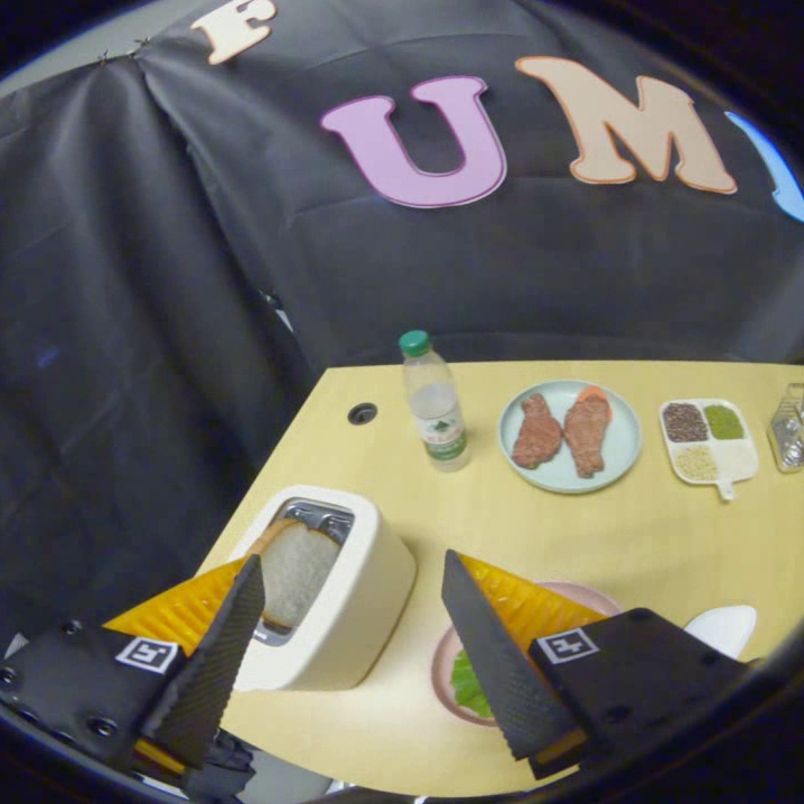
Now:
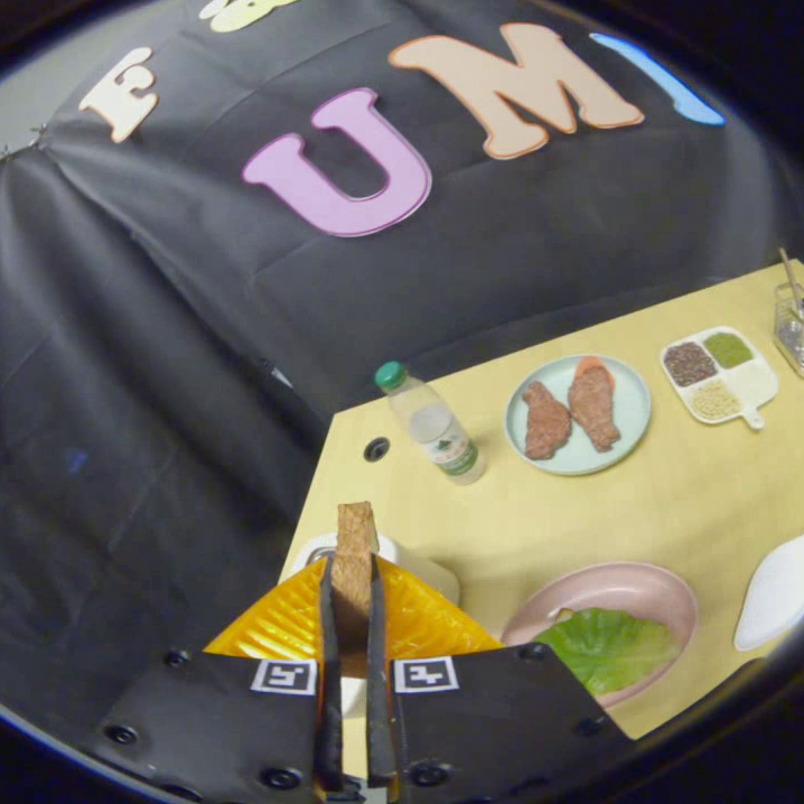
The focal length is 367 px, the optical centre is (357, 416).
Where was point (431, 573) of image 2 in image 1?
[395, 552]
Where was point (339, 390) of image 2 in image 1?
[339, 346]
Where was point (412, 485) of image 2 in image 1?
[390, 458]
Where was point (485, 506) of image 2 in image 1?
[454, 497]
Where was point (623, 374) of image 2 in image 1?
[622, 412]
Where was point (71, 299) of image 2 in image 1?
[105, 194]
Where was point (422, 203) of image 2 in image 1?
[486, 195]
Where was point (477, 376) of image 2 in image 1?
[482, 372]
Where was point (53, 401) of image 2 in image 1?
[51, 292]
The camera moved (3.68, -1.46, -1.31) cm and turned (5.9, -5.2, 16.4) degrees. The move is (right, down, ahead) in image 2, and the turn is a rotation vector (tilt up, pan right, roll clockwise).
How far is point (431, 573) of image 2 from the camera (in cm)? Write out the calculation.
Same point in image 1: (395, 552)
Lens distortion: too large to triangulate
Depth by eye: about 30.9 cm
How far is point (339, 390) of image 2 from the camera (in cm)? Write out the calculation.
Same point in image 1: (339, 346)
Lens distortion: too large to triangulate
Depth by eye: about 88.7 cm
